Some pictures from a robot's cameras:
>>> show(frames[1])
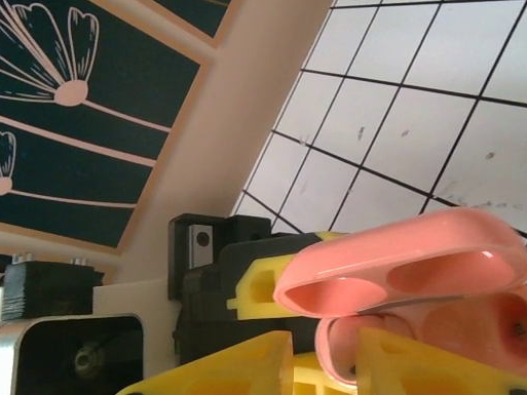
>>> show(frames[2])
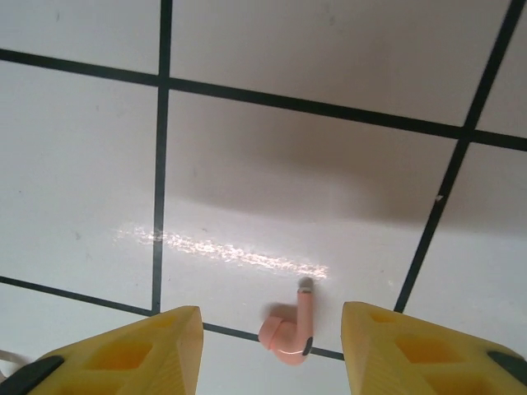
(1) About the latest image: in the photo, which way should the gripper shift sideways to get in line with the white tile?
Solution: left
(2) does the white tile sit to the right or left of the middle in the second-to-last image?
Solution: right
